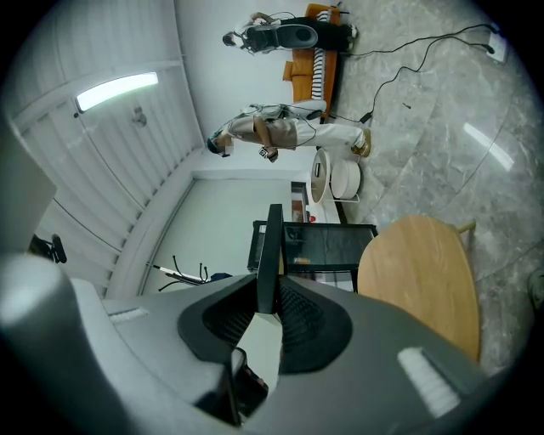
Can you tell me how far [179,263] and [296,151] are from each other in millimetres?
2681

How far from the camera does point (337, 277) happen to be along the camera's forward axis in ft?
3.000

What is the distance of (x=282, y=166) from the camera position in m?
2.096

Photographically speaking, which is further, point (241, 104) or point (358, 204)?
point (241, 104)

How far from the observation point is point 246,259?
1.420 meters

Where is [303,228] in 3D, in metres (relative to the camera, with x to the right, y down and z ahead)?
(0.262, 0.105, 0.975)

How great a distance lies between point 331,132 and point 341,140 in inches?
4.85

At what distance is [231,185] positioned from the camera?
2.181 m

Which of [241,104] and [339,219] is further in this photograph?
[241,104]

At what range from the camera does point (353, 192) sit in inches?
45.97

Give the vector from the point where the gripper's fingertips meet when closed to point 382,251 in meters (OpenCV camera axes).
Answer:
(0.442, 0.089, 0.291)

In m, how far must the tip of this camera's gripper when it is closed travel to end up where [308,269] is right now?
0.779

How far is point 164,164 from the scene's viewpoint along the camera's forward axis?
6.012 feet

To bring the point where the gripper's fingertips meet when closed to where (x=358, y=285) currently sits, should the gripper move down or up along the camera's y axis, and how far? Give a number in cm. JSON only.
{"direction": "down", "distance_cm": 29.6}

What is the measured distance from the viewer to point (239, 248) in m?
1.499

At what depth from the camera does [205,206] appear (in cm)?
192.4

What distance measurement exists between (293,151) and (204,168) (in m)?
1.751

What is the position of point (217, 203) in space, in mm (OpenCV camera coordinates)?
(-838, -177, 1946)

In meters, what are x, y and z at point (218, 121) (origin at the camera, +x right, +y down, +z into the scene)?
(-1.079, -1.975, 2.254)

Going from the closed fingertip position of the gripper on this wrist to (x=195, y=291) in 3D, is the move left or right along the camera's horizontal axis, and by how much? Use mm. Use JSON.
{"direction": "left", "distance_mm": 40}

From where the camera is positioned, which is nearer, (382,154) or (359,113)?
(382,154)

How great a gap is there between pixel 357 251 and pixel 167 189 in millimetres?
2700

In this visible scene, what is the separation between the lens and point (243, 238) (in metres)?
1.578

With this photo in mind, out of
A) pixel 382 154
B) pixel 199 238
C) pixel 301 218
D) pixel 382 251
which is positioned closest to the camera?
pixel 382 251

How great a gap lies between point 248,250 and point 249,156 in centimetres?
175.7

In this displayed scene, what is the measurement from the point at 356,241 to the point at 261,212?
1245 millimetres

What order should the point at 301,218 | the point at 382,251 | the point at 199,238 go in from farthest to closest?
the point at 301,218 → the point at 199,238 → the point at 382,251
